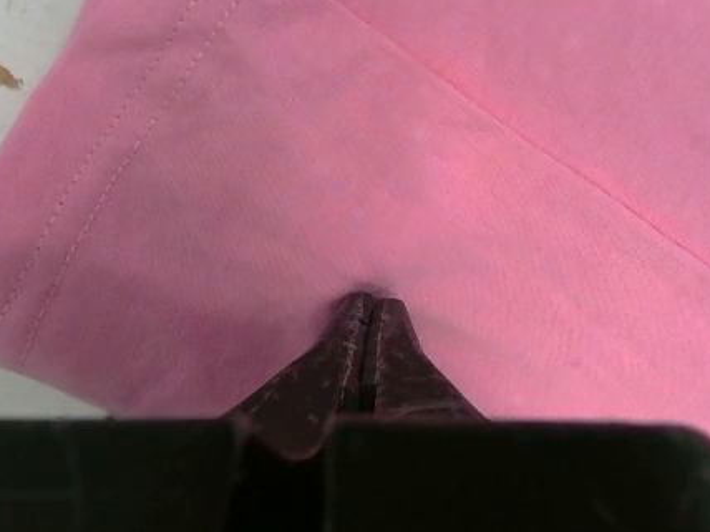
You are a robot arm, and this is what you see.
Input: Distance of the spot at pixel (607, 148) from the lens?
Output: About 13.8 cm.
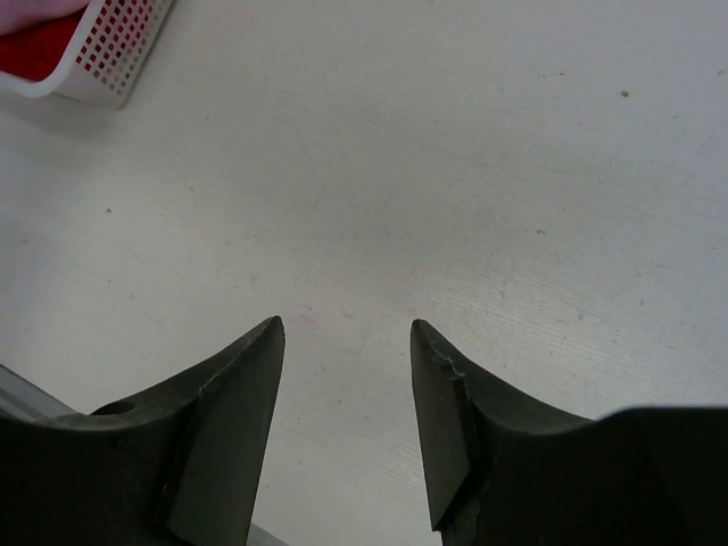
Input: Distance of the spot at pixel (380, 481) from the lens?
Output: About 38.2 cm.
